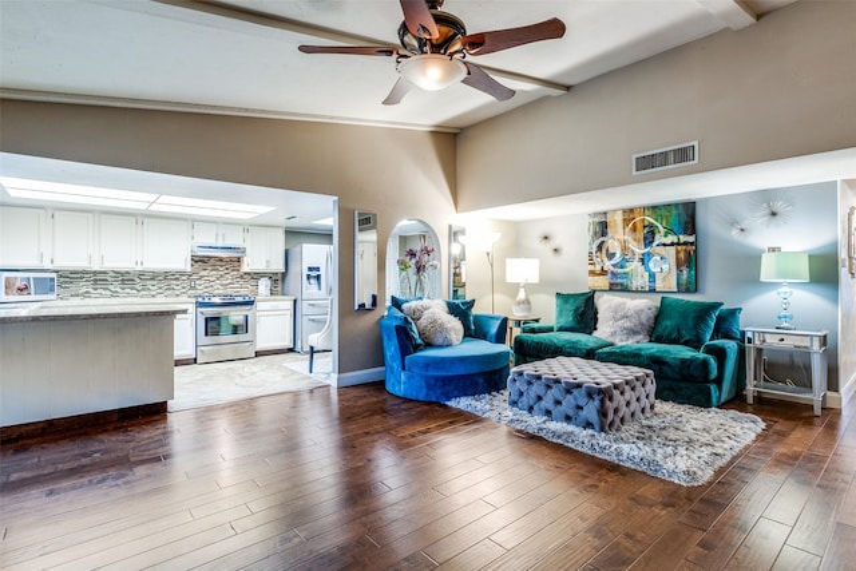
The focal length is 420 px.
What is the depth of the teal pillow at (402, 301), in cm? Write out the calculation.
Edge pixels: (390, 297), (421, 300)
Actual size ~ 36.1 cm
Apparent size = sqrt((421 - 390)**2 + (300 - 297)**2) = 31 px
Distance from the camera = focal length * actual size / apparent size = 420 * 36.1 / 31 = 489.1 cm
